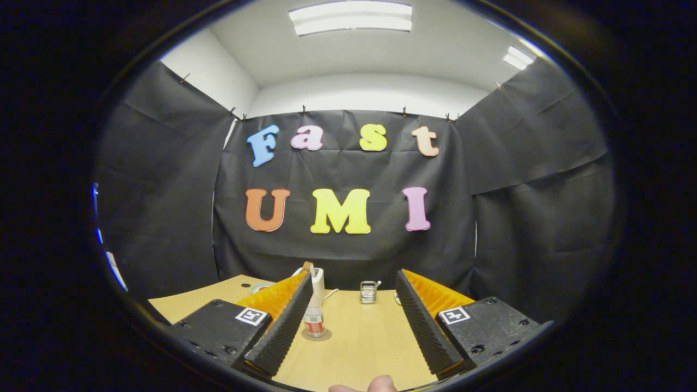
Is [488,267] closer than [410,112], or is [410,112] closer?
[488,267]

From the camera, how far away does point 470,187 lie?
103.5cm

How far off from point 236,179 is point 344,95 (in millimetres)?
1694

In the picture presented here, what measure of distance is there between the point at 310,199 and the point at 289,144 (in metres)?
0.56

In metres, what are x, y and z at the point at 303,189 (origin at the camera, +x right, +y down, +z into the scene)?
(-0.320, -0.099, 1.103)

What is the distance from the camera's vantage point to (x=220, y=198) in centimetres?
108.7

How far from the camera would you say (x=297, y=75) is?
2.09 metres

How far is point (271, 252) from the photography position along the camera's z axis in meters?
0.98

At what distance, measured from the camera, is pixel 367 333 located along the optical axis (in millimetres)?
432

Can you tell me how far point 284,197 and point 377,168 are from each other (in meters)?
0.64

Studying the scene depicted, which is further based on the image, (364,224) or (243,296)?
(364,224)

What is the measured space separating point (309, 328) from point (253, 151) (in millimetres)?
1415

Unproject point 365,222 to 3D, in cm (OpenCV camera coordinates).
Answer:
(6.4, 12.9, 102.1)

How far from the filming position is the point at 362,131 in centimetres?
123.1

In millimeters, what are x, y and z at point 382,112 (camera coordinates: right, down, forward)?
(235, -848, 1285)

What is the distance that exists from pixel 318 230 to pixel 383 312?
24.78 inches

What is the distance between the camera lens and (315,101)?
6.111 ft

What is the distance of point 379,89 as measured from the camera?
1.84m

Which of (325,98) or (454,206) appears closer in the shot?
(454,206)

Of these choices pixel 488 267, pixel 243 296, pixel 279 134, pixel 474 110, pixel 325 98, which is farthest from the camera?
pixel 325 98

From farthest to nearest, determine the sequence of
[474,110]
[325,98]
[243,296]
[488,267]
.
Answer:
[325,98], [474,110], [488,267], [243,296]

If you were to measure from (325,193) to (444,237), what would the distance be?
79.8 cm

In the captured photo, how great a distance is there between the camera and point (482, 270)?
0.82m
